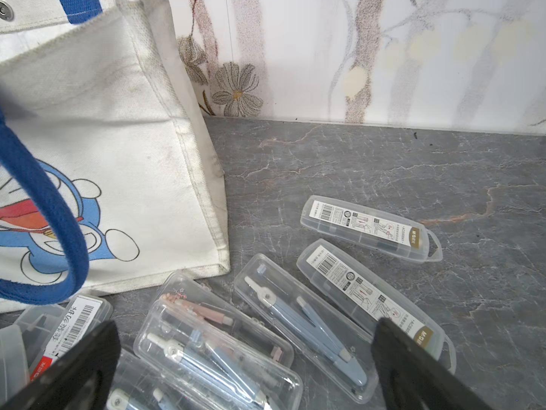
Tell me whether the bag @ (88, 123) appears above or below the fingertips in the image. In the image, the bag @ (88, 123) is above the fingertips.
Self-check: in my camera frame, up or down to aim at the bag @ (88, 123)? Nudge it up.
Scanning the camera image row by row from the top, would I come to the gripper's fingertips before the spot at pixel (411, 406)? Yep.
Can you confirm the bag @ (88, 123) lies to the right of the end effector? Nope.
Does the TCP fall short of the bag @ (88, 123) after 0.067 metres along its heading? Yep.
